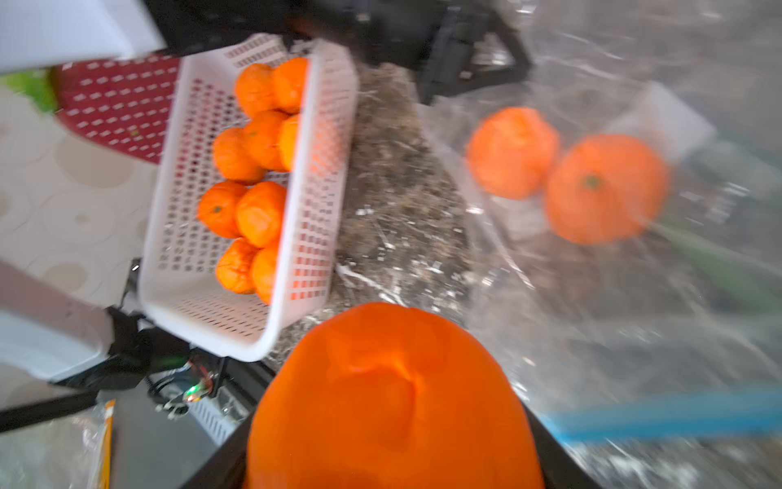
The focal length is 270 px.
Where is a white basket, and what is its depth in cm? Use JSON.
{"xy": [229, 323], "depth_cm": 29.0}
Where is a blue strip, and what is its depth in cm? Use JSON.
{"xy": [669, 411], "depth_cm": 18.2}
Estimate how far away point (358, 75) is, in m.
0.357
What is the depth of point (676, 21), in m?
0.207
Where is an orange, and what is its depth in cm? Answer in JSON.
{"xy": [514, 143], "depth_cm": 20.5}
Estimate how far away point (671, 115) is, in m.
0.201
